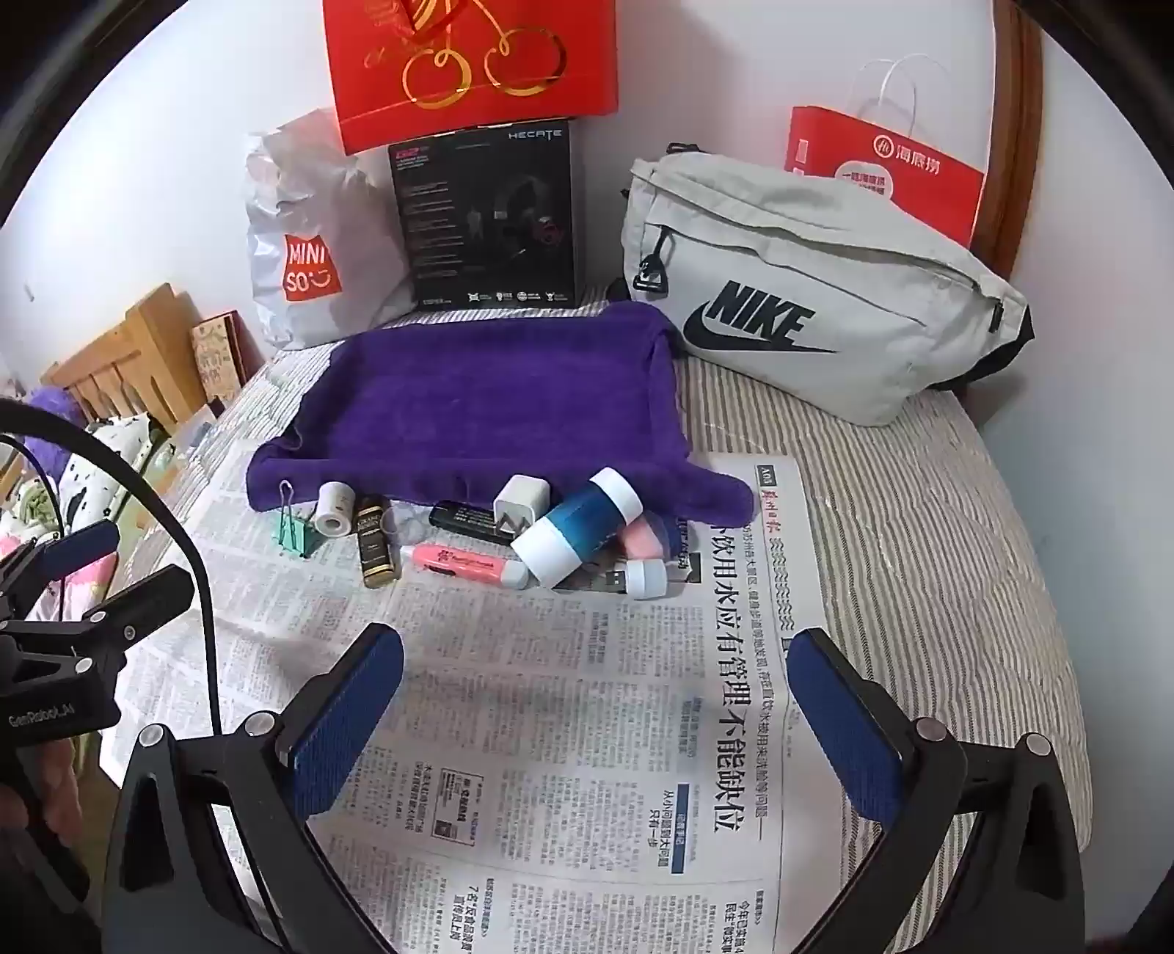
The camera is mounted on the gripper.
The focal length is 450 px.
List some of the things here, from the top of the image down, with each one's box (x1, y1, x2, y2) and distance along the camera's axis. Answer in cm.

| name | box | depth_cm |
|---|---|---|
| white plastic bag | [247, 110, 413, 349] | 39.0 |
| black box | [389, 120, 583, 310] | 42.6 |
| white Nike bag | [623, 152, 1031, 425] | 31.4 |
| purple towel | [247, 302, 754, 526] | 37.8 |
| newspaper | [102, 446, 842, 954] | 19.6 |
| blue white bottle | [512, 467, 643, 587] | 25.1 |
| white power adapter | [493, 475, 550, 534] | 27.1 |
| green binder clip | [273, 480, 322, 558] | 28.4 |
| white tape roll | [313, 481, 356, 538] | 28.3 |
| pink highlighter | [400, 544, 530, 590] | 26.6 |

